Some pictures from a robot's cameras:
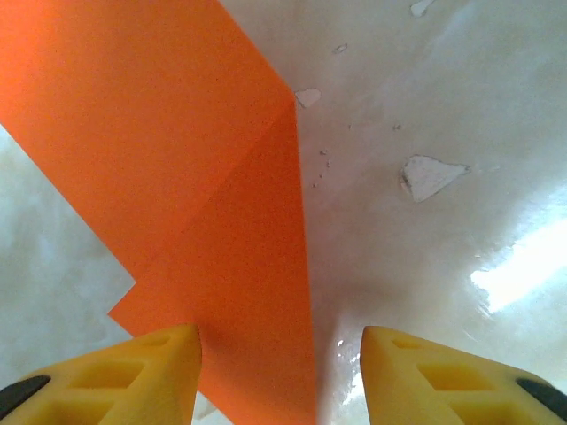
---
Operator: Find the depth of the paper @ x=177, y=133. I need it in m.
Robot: 0.123m.
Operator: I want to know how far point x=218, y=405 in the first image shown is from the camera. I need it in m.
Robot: 0.136m.
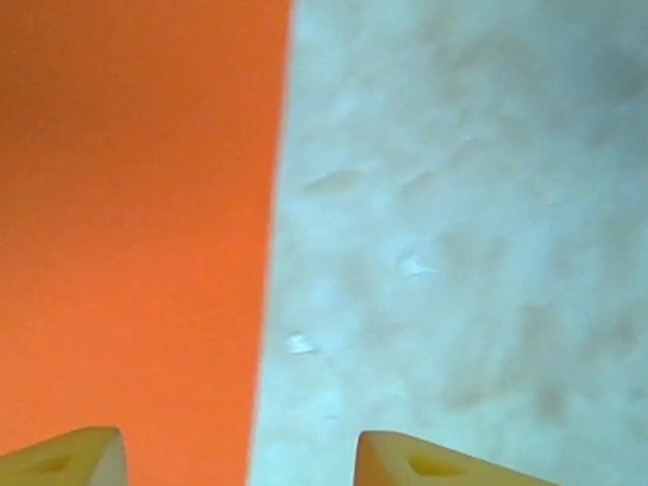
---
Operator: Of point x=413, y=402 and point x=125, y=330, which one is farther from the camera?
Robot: Point x=413, y=402.
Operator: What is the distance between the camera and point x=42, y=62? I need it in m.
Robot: 0.137m.
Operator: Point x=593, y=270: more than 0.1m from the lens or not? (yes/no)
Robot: Yes.
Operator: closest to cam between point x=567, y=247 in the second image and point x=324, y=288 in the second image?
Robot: Point x=324, y=288 in the second image.
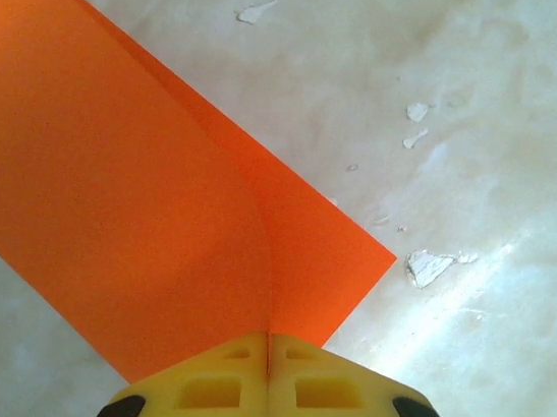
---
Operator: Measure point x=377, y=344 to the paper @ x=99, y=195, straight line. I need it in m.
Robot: 0.115m.
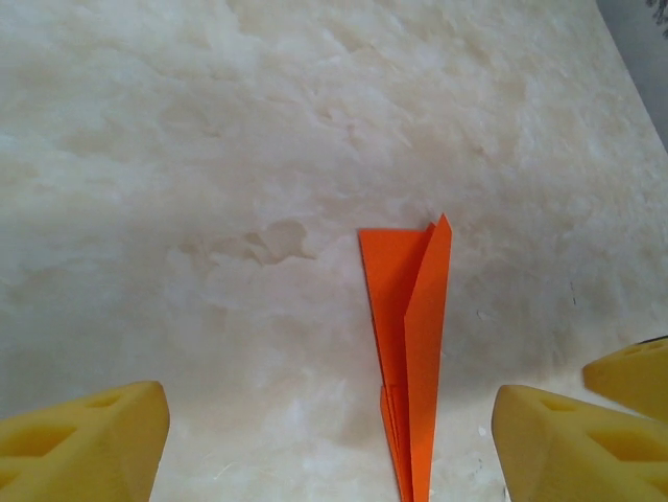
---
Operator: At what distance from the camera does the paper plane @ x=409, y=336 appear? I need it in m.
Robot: 0.241m.
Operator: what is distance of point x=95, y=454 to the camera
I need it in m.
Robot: 0.068m.
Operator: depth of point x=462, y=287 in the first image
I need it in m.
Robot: 0.100m.
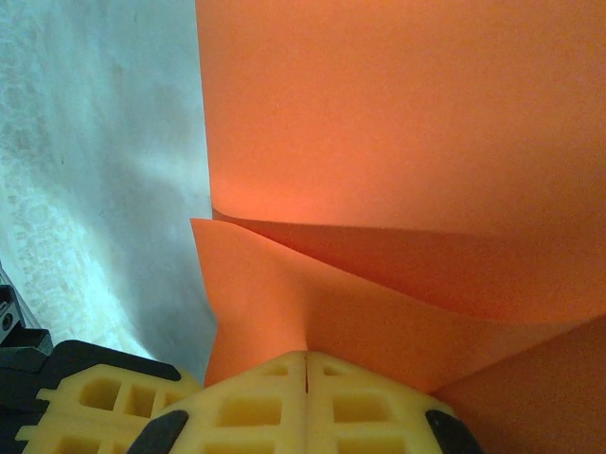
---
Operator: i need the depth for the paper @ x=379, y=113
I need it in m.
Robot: 0.067m.
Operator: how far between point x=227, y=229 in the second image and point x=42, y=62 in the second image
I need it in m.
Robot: 0.062m.
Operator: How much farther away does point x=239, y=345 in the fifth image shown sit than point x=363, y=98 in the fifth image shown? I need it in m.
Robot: 0.045m.
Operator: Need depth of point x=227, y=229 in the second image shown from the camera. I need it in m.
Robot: 0.178m.
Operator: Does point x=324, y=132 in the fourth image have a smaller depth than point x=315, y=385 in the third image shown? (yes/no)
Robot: No.
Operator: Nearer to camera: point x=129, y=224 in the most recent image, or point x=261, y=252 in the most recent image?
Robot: Point x=261, y=252 in the most recent image.
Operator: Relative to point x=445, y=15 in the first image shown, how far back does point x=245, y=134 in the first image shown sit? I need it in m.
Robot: 0.023m.
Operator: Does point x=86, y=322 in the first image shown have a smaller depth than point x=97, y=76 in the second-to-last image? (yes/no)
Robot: Yes.
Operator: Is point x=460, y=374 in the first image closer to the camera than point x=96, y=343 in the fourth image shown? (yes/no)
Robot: Yes.
